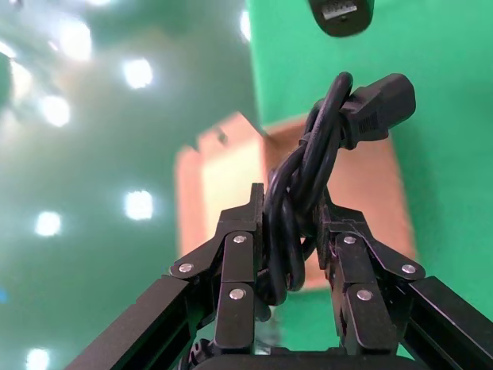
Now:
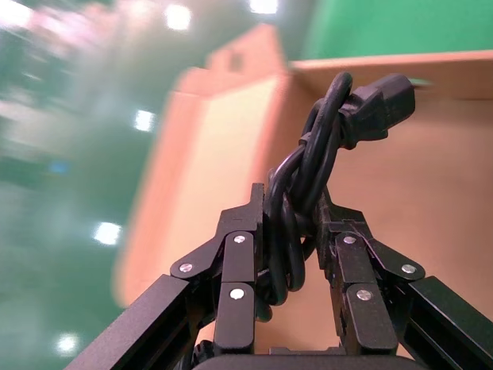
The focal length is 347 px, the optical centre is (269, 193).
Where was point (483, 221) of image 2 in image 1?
[385, 166]
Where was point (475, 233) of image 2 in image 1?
[384, 172]
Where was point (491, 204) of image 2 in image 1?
[385, 157]
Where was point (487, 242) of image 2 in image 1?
[390, 174]
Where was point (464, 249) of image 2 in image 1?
[382, 181]
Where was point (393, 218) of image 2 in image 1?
[345, 180]
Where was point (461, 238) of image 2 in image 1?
[379, 177]
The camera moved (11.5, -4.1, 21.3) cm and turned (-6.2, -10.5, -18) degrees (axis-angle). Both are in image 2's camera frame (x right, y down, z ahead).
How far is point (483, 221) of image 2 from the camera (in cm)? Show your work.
Same point in image 1: (385, 166)
Lens distortion: small
Without the rotation = (385, 166) rotated by (6.2, 10.5, 18) degrees = (471, 176)
Disparity in y = 176 - 221 = -45 px
Pixels from centre = 176 - 193 = -17 px
Depth = (focal length * move down - pixels from centre * move ahead) / disparity = (347 * (-4.1) - (-17) * 21.3) / (-45) = (-1422.7 - (-362.1)) / (-45) = -1060.6 / (-45) = 23.6 cm
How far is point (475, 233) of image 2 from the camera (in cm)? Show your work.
Same point in image 1: (384, 172)
Lens distortion: small
Without the rotation = (384, 172) rotated by (6.2, 10.5, 18) degrees = (467, 182)
Disparity in y = 182 - 233 = -51 px
Pixels from centre = 182 - 193 = -11 px
Depth = (focal length * move down - pixels from centre * move ahead) / disparity = (347 * (-4.1) - (-11) * 21.3) / (-51) = (-1422.7 - (-234.3)) / (-51) = -1188.4 / (-51) = 23.3 cm
